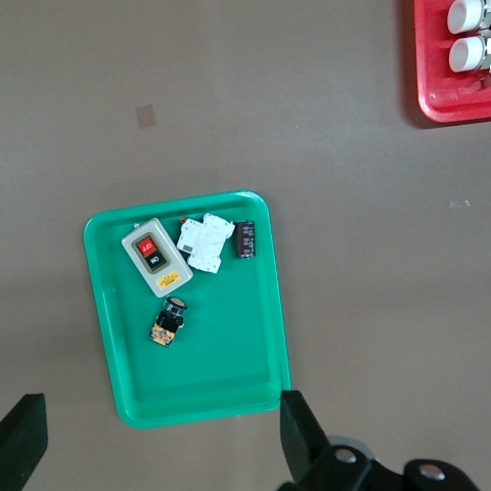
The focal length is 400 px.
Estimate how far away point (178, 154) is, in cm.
56.8
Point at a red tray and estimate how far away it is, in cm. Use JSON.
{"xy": [451, 97], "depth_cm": 55.9}
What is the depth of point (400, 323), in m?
0.61
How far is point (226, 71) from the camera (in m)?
0.55
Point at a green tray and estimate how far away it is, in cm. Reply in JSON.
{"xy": [224, 367], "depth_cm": 61.3}
